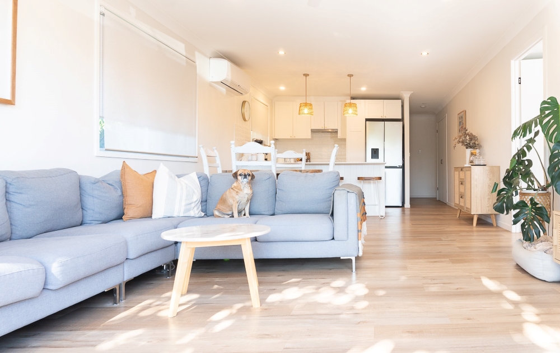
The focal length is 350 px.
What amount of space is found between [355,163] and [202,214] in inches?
141

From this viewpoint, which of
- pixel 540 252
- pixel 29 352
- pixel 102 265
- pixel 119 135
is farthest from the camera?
pixel 119 135

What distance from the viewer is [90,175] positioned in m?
2.93

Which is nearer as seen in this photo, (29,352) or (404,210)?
(29,352)

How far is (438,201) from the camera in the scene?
8984 millimetres

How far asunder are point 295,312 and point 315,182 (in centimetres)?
141

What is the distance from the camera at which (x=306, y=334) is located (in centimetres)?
165

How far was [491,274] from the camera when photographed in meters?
2.57

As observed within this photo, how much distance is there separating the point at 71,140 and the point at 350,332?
2425 millimetres

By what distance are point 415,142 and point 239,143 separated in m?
6.31

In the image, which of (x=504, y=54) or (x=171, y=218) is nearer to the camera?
(x=171, y=218)

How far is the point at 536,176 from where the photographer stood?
14.2 feet

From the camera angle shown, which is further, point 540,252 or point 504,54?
point 504,54

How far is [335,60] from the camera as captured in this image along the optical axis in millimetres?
5480

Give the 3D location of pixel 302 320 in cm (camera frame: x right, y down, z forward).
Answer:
(12, 74, 181)

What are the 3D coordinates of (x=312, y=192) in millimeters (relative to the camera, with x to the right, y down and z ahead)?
(288, 140, 3111)

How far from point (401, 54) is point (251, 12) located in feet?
8.23

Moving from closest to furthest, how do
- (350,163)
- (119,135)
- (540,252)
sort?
1. (540,252)
2. (119,135)
3. (350,163)

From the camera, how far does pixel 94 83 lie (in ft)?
9.63

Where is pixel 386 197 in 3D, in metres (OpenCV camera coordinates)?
(2.31, 0.45, 7.66)

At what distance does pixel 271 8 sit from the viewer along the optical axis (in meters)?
3.76

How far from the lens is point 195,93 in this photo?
459 centimetres

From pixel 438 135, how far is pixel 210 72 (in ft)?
23.4
